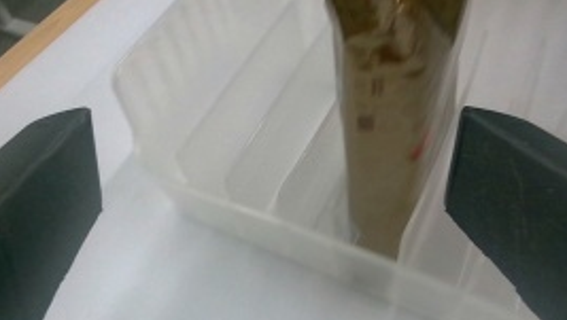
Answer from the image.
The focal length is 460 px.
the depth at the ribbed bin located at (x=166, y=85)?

about 9.4 inches

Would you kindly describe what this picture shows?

Two dark gripper fingers are positioned on either side of a brownish-gold packet standing in a clear, ribbed plastic tray on a white surface.

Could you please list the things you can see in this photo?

A translucent plastic tray, a brownish-gold packet, a white surface, a strip of tan edging and two dark gripper fingers.

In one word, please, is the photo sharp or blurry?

Blurry

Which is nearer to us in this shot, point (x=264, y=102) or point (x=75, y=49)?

point (x=264, y=102)

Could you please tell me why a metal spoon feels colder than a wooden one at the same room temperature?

Metal conducts heat away from your hand faster than wood does.

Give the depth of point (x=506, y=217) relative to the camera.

about 3.6 inches

